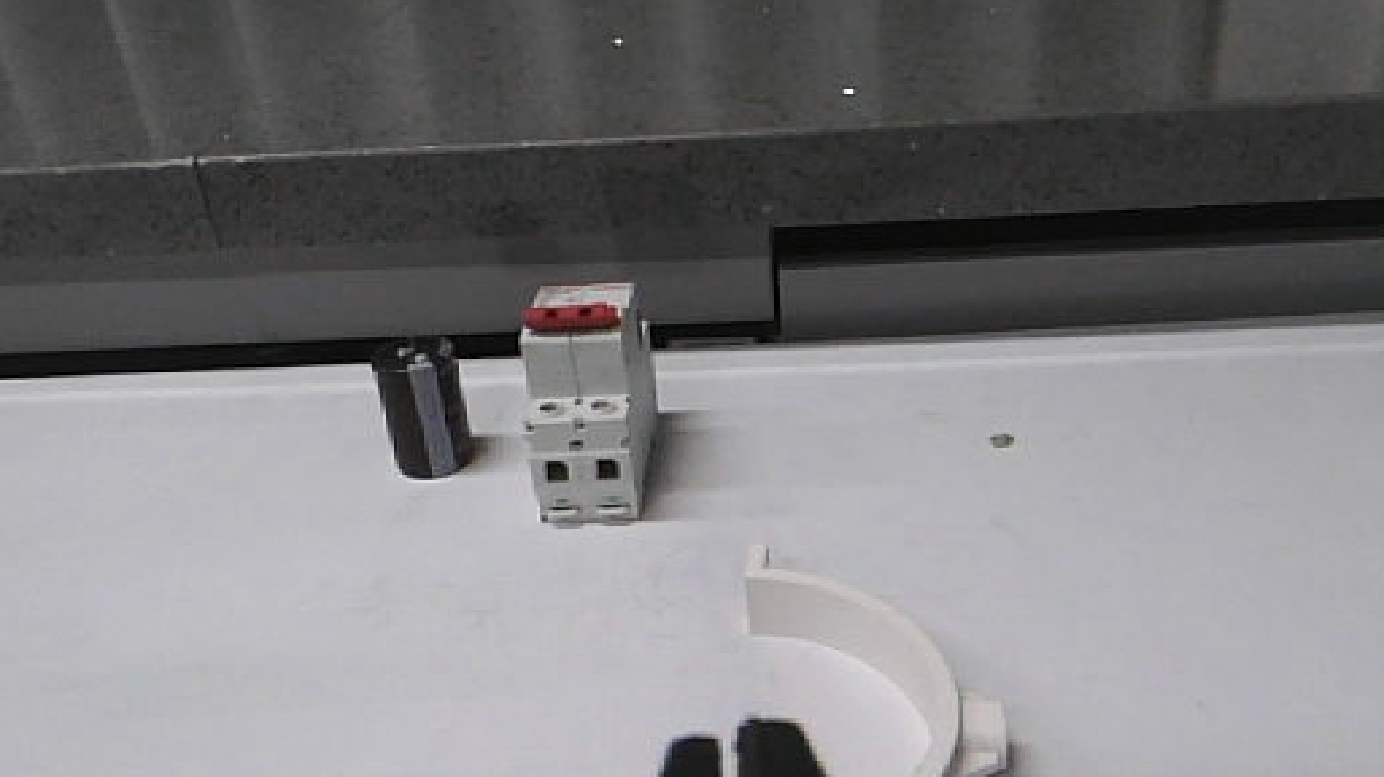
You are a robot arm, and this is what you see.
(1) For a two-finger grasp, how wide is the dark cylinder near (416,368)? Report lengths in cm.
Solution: 2.8 cm.
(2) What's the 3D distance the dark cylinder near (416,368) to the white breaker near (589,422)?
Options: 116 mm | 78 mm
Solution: 78 mm
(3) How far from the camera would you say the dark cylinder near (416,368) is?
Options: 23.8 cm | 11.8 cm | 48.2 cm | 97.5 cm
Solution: 48.2 cm
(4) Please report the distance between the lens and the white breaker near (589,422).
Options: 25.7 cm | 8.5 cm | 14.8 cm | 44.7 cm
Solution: 44.7 cm
